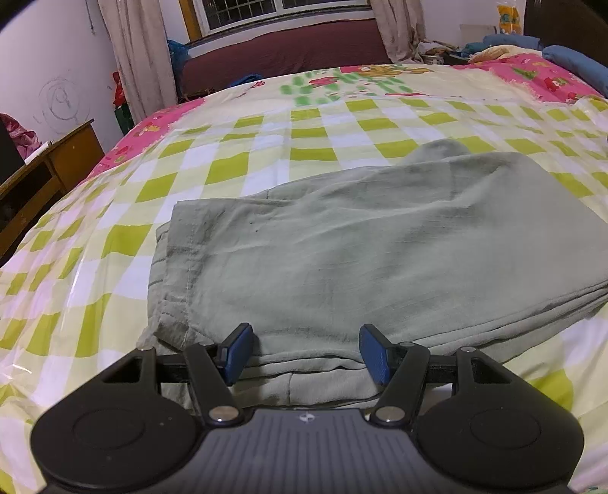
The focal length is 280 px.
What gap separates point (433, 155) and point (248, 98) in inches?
26.29

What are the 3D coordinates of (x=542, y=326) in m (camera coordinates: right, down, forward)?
(0.143, 0.038, 0.123)

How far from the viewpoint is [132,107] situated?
1681mm

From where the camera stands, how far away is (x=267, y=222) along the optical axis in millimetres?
208

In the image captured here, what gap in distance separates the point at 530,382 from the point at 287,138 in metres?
0.40

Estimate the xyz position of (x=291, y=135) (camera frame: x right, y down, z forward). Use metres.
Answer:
(-0.021, -0.194, 0.402)

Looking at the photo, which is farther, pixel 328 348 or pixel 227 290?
pixel 227 290

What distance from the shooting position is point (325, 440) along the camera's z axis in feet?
0.17

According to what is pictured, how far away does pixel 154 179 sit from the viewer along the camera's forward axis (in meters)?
0.36

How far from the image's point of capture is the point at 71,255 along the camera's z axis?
28.9cm

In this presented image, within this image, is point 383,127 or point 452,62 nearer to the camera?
point 383,127

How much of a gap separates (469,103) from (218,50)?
6.515 feet

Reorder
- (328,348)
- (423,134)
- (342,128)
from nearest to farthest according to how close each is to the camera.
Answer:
(328,348), (423,134), (342,128)

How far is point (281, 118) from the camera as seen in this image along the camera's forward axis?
1.586ft

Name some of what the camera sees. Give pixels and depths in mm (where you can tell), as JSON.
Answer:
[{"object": "checked bed cover", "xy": [235, 167], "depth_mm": 329}, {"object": "dark red couch", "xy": [288, 53], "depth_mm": 1631}, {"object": "wooden side table", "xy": [41, 175]}]

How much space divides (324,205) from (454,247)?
10.2cm

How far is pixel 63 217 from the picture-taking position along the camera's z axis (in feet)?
1.35

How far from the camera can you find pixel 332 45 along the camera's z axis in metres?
1.58
